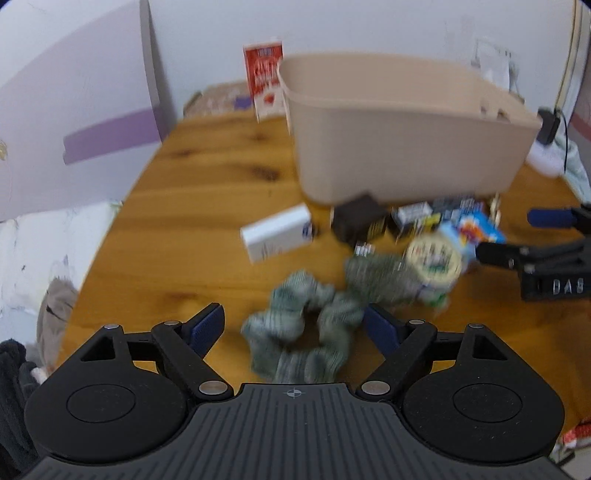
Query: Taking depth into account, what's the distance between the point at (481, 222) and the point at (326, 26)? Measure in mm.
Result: approx. 533 mm
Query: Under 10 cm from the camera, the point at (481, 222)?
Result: no
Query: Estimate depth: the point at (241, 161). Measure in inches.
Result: approx. 13.6 in
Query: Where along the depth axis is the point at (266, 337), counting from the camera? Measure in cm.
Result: approx. 17.2 cm
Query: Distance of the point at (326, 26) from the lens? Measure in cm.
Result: approx. 47.2 cm
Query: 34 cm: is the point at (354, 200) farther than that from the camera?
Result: no
